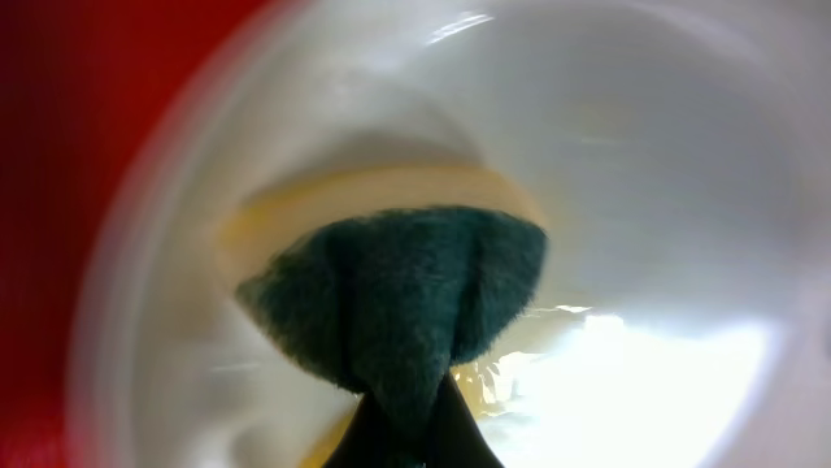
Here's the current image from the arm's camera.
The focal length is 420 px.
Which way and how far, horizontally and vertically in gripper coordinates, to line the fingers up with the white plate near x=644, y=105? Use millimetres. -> Right 54 millimetres, up 56 millimetres.
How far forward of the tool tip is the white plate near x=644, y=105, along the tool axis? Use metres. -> 0.031 metres.
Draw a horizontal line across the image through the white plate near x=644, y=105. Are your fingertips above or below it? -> Below.
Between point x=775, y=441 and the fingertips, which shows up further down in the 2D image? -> Point x=775, y=441.
